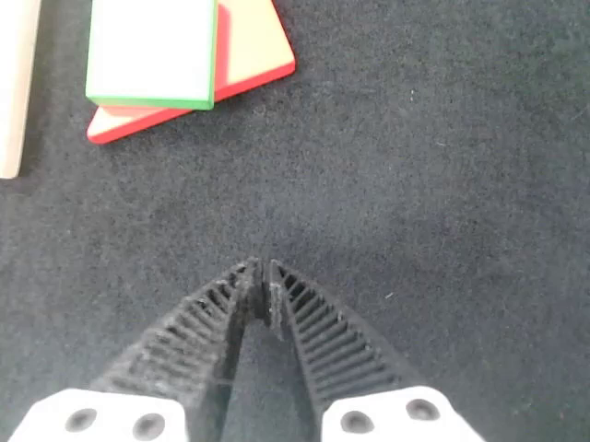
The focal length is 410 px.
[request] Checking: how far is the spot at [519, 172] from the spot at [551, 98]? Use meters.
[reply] 0.028 m
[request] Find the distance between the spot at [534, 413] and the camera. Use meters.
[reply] 0.136 m
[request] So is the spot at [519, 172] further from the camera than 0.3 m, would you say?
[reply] no
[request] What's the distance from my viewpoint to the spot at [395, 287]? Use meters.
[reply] 0.136 m
